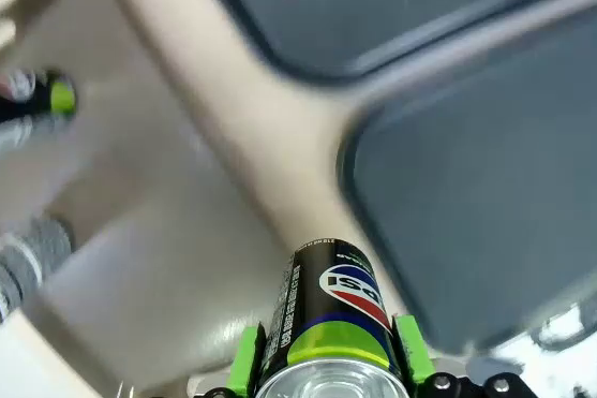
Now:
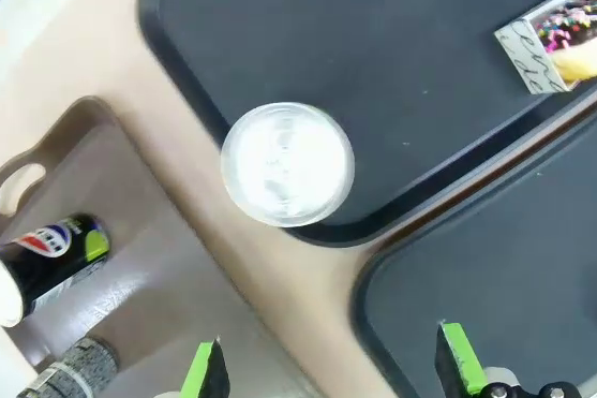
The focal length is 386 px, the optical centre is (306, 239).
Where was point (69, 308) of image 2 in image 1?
[25, 185]
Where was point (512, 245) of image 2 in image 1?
[510, 117]
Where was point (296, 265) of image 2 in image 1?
[281, 118]
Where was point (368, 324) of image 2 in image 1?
[356, 191]
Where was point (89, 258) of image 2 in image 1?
[53, 110]
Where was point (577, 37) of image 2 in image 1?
out of view
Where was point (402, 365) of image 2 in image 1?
[390, 243]
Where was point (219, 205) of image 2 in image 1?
[201, 50]
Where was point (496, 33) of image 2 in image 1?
out of view
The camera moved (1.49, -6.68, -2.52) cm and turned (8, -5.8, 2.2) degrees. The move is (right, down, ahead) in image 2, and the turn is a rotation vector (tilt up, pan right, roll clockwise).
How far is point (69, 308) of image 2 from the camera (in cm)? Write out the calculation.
In image 1: (25, 185)
Lens distortion: too large to triangulate
Depth by eye ≈ 33.2 cm
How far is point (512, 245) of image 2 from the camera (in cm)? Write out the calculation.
In image 1: (510, 117)
Lens distortion: too large to triangulate
Depth by eye ≈ 27.2 cm
